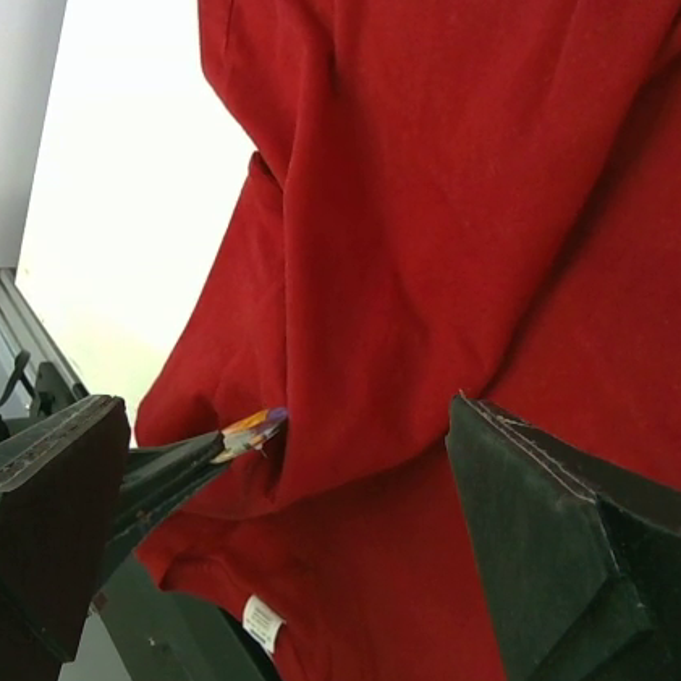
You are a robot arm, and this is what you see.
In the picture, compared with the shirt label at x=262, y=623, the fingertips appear higher.
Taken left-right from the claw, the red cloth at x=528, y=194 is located 9cm to the right.
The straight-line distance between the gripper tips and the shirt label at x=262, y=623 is 26cm.
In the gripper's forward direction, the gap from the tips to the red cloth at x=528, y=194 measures 11cm.
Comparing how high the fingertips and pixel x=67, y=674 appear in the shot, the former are higher.
